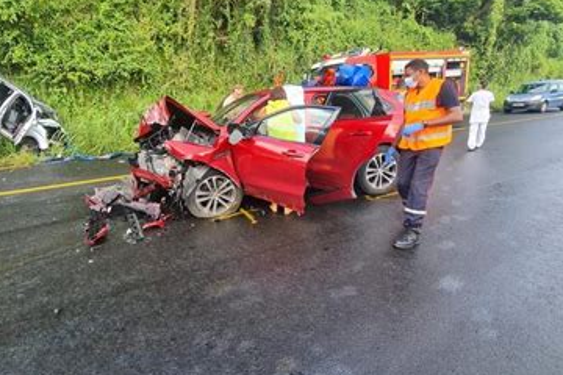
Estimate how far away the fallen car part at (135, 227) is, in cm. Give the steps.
Opposite edges: (134, 211), (133, 243)
Real size ≈ 35.8 cm
Size in the image = √((134 − 133)² + (243 − 211)²) = 32 px
Focal length ≈ 410 px
Distance = focal length × real size ÷ size in the image = 410 × 35.8 ÷ 32 = 458.7 cm
